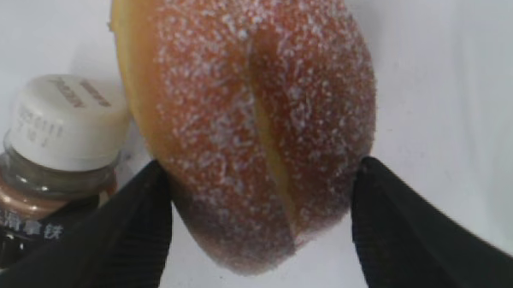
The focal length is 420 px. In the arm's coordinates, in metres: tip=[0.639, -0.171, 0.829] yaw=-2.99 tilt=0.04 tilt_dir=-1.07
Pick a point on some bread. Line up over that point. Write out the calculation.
Bread: at (244, 58)
Where the gripper would land: (260, 170)
Error right in the image ≈ -0.004 m
Error up in the image ≈ 0.040 m
Image right, in the arm's axes = (cos(yaw), sin(yaw)) = (cos(-2.99), sin(-2.99)) = (-0.989, -0.151)
Image up, in the arm's axes = (-sin(yaw), cos(yaw)) = (0.151, -0.989)
Move = error right × image right + error up × image up = -0.004 × (-0.989, -0.151) + 0.040 × (0.151, -0.989) = (0.010, -0.039) m
New position = tip + move = (0.639, -0.171) + (0.010, -0.039) = (0.649, -0.210) m
Length of the move = √(0.010² + (-0.039)²) = 0.040 m
Lined up already (within 0.02 m)? 0.040 ≥ 0.02, so no
